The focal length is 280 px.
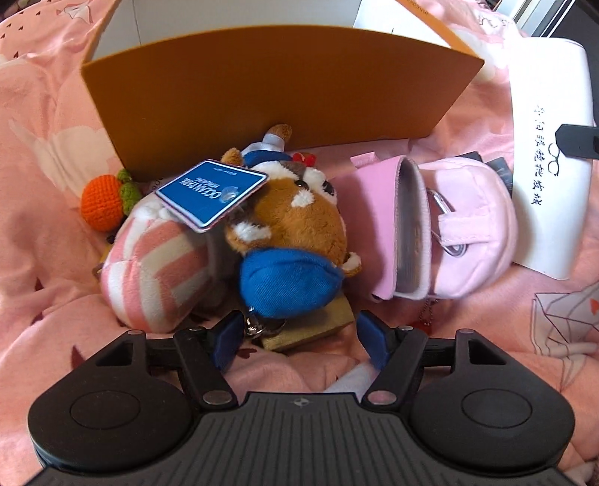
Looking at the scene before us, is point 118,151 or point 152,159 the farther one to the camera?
point 152,159

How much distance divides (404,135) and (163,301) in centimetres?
25.7

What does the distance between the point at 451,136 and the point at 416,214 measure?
223mm

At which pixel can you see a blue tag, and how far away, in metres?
(211, 193), 0.123 metres

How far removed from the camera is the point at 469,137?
25.7 cm

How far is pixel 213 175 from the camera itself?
0.134 meters

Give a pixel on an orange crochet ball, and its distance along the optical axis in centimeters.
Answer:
(103, 202), 15.6 centimeters

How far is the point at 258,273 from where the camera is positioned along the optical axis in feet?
0.382

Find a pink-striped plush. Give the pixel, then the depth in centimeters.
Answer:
[157,269], 11.2 centimeters

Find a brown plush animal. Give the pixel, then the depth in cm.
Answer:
(295, 221), 12.0 cm

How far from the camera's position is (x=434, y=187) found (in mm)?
137

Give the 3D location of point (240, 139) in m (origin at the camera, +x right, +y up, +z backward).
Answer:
(-0.044, 0.081, -0.189)

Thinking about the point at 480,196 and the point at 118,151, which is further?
the point at 118,151

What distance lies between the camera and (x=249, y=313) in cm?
13.7

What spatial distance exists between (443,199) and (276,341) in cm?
11.3

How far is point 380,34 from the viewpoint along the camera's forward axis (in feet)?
0.416

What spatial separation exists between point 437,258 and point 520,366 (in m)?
0.083

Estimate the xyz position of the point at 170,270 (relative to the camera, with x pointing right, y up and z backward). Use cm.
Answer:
(-5.8, -0.9, -11.6)

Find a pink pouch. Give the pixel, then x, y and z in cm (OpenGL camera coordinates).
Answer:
[441,232], at (7.3, 0.9, -13.1)

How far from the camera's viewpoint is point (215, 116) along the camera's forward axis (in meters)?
0.158

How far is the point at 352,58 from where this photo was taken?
14.3 cm

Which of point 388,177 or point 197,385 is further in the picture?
point 388,177
